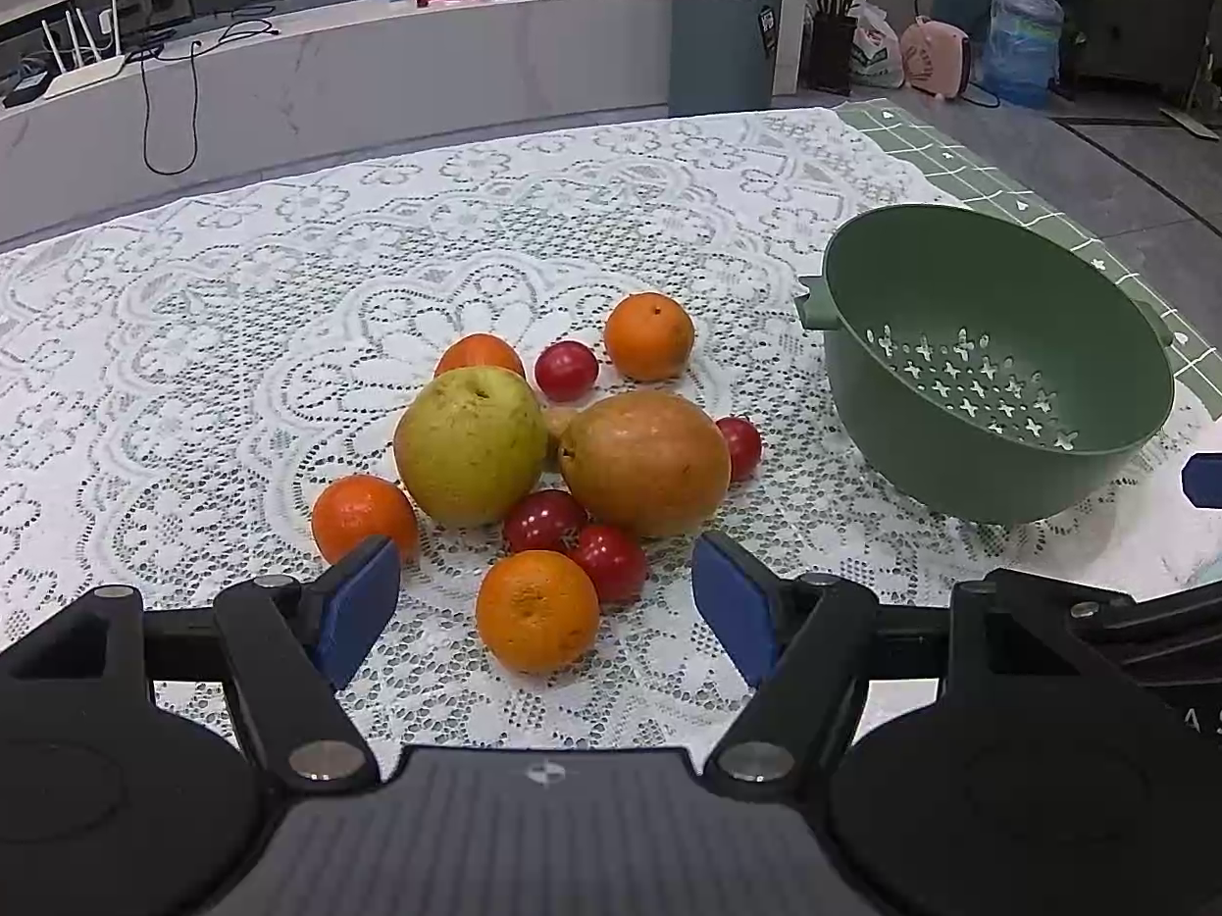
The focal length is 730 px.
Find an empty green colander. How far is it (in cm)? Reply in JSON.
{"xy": [993, 358], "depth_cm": 38.7}
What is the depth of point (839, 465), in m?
0.338
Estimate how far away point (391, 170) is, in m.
0.598
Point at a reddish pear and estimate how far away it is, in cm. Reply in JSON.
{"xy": [647, 463], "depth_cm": 27.7}
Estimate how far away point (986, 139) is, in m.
1.714
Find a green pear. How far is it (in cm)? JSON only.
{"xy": [471, 446], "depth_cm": 27.8}
